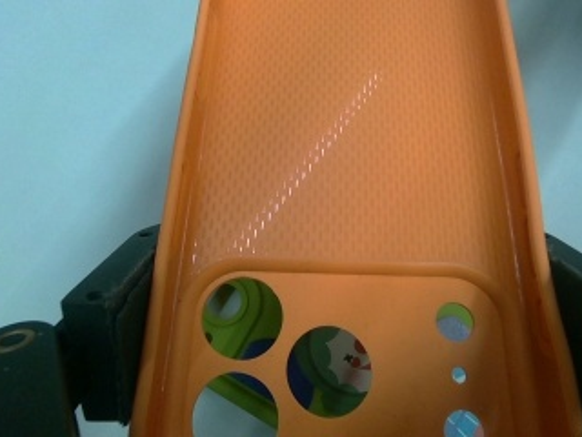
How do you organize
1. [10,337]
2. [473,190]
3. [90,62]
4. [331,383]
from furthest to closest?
[90,62] → [331,383] → [473,190] → [10,337]

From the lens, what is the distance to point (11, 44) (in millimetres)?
189

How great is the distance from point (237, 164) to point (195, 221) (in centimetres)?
1.6

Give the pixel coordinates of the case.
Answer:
(344, 148)

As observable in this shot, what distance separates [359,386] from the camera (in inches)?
5.31

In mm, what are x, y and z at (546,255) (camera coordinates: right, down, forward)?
(48, 7, 73)

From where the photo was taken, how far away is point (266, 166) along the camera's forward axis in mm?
89

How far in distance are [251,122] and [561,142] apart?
5.97 inches

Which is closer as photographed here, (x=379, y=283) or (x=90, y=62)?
(x=379, y=283)

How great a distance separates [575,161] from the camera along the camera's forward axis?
169mm

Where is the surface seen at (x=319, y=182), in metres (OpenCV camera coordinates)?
(0.006, -0.008, 0.088)

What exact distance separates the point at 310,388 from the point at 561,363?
0.286ft

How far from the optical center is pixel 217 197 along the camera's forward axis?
8.6 cm

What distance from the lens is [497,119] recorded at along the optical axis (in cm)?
8.9

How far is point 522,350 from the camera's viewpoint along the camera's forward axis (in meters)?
0.072

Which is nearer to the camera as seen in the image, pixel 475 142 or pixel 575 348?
pixel 575 348

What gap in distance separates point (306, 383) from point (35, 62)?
0.611 feet

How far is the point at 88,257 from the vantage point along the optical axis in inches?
6.34
